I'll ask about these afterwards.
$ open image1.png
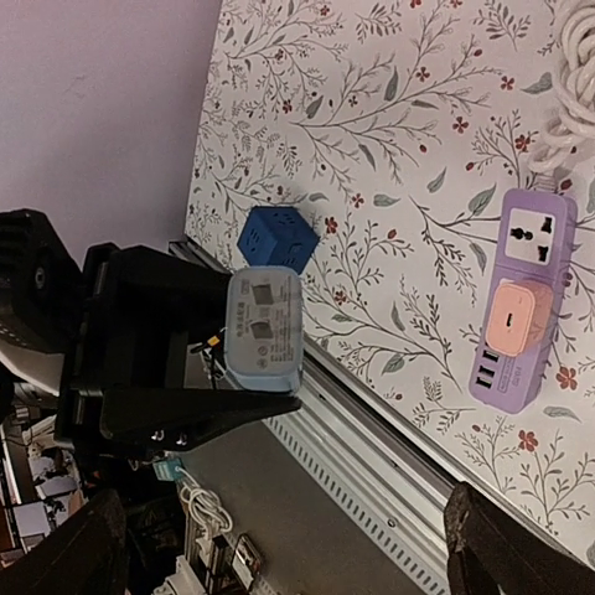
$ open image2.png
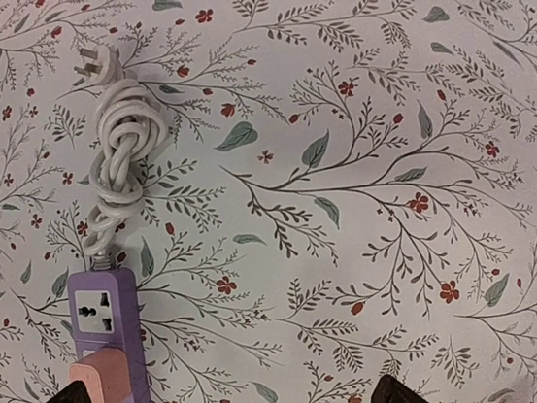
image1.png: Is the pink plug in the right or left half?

Right

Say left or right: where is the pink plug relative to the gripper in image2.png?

Left

